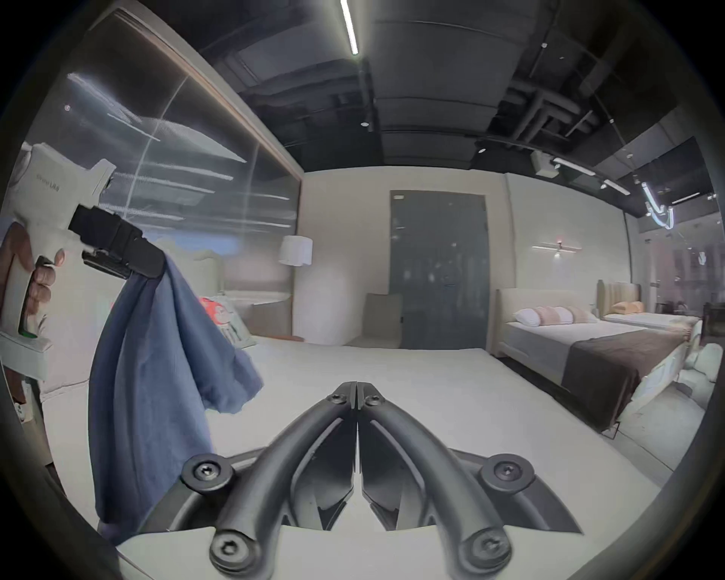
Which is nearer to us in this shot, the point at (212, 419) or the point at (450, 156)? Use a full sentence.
In the depth comparison of the point at (212, 419) and the point at (450, 156), the closer one is the point at (212, 419).

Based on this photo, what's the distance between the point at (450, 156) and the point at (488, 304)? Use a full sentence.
A string stretched from the point at (450, 156) to the point at (488, 304) would measure 2.18 meters.

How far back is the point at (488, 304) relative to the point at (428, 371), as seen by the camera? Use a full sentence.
The point at (488, 304) sits deeper in the scene than the point at (428, 371), by 1.79 meters.

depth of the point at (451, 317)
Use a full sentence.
From the lens, the point at (451, 317) is about 2.78 meters away.

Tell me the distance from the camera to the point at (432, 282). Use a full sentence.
The point at (432, 282) appears at a camera distance of 2.81 meters.

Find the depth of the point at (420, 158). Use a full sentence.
The z-distance from the camera to the point at (420, 158) is 2.66 meters.

